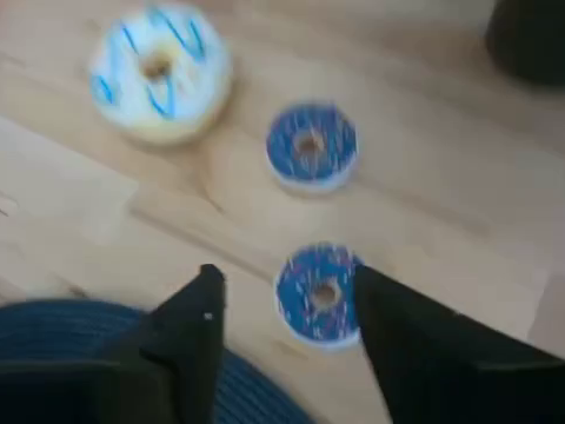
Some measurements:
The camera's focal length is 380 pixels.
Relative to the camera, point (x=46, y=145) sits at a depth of 232 millimetres.
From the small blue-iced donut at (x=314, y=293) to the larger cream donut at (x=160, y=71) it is 143 millimetres.
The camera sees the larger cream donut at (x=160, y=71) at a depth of 203 millimetres.
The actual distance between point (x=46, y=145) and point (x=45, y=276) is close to 84 millimetres.
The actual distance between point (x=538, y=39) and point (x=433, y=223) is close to 99 millimetres.
